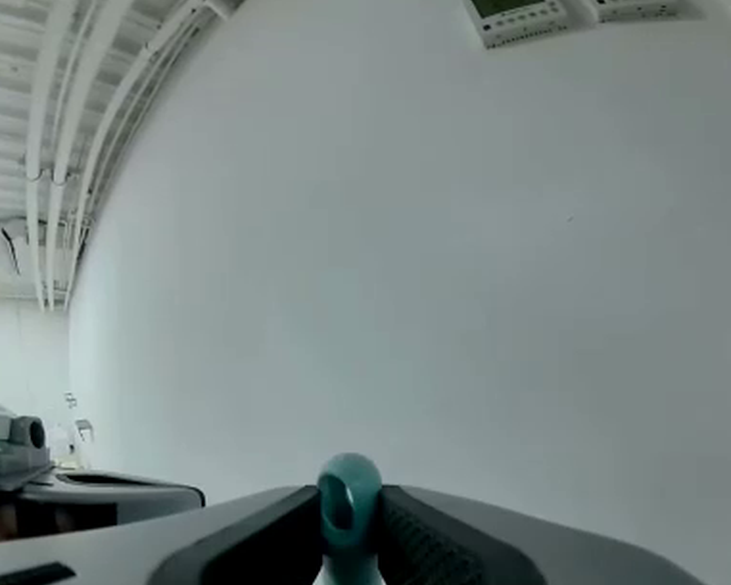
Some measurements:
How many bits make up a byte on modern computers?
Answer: Eight bits
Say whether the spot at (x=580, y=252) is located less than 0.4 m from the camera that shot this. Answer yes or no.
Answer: Yes
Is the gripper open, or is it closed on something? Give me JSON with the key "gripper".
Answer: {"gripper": "closed on an object"}
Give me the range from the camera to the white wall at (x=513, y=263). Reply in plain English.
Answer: The camera is separated from the white wall at (x=513, y=263) by 0.202 m.
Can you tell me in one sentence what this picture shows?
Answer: A wrist-level view of a gripper holding a teal object with a hole in it, facing a large plain wall with white pipes along the ceiling at the left.
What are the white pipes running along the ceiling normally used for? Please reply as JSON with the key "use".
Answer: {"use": "carrying fluids or enclosing cables through a building"}
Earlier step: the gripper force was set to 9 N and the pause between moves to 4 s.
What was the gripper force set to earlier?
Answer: 9 N
